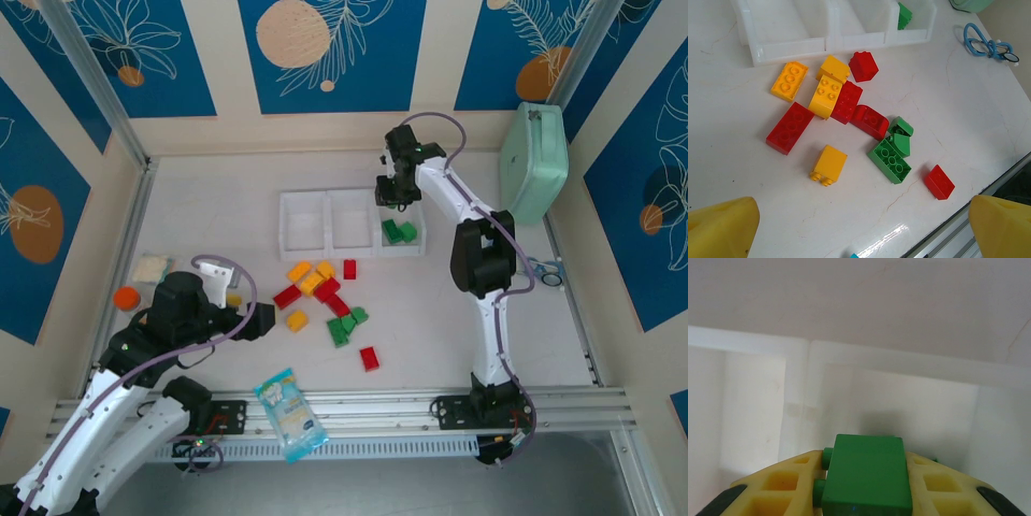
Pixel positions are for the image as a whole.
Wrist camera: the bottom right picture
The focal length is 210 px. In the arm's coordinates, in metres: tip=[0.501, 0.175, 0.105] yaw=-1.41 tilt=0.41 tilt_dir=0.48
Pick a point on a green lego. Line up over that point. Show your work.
Green lego: pixel (864, 475)
Spot straight below the gripper: (861, 462)
Error right in the picture ≈ 0.004 m
Error up in the picture ≈ 0.003 m
Picture right, in the arm's axes = (cos(yaw), sin(yaw)) = (cos(-1.41), sin(-1.41)) = (0.160, -0.987)
Picture up, in the arm's axes = (-sin(yaw), cos(yaw)) = (0.987, 0.160)
Move = error right · picture right + error up · picture up = 0.004 · (0.160, -0.987) + 0.003 · (0.987, 0.160) = (0.004, -0.003) m
New position = tip + move = (0.501, 0.175) + (0.004, -0.003) = (0.505, 0.172) m
Distance to move = √(0.004² + (-0.003)²) = 0.005 m
Already lined up (within 0.02 m)? 0.005 < 0.02, so yes
